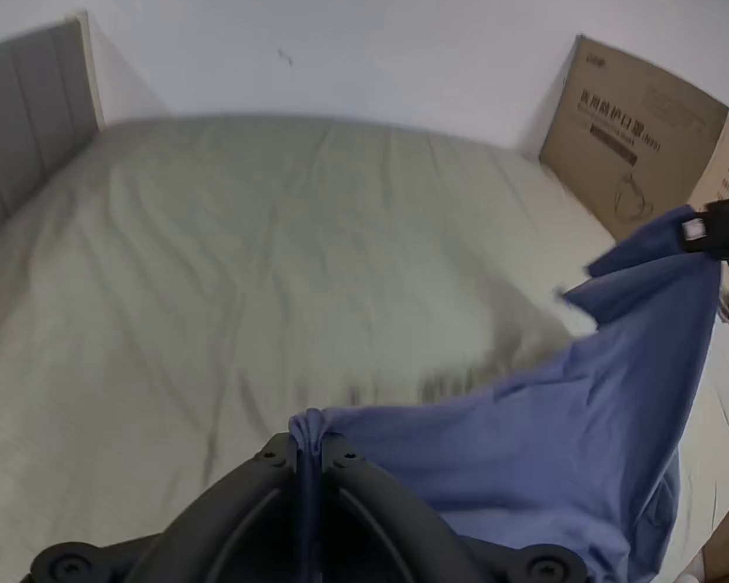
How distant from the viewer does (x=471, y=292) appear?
1.516 ft

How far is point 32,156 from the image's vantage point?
43.1 centimetres

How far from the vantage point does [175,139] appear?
26.02 inches

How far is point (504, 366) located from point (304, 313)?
0.821 feet

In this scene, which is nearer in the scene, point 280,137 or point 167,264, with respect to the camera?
point 167,264

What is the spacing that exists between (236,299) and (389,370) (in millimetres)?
191

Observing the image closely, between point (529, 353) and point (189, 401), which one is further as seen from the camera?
point (529, 353)

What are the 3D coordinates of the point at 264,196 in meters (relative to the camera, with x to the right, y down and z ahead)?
(-0.165, -0.161, 0.530)

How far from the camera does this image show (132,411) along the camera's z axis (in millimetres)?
250

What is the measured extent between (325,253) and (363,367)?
0.182 meters

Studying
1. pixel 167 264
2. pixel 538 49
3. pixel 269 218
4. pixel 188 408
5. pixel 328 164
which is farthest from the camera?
pixel 538 49

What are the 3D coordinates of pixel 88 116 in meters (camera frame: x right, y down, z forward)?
(-0.752, -0.510, 0.623)

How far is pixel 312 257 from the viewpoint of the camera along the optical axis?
1.454 ft

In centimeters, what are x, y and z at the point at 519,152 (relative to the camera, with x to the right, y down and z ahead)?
(56.5, -48.5, 105.2)

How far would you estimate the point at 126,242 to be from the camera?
0.396m

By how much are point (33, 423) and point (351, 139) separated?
2.731 ft

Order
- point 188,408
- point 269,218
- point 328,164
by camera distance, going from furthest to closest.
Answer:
point 328,164
point 269,218
point 188,408

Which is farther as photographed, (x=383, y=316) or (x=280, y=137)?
(x=280, y=137)

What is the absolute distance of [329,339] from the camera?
1.179 feet

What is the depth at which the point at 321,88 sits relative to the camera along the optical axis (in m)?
0.840

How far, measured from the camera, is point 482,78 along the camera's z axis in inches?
34.52

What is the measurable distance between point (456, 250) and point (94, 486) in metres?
0.560

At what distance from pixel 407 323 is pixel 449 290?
0.095 m
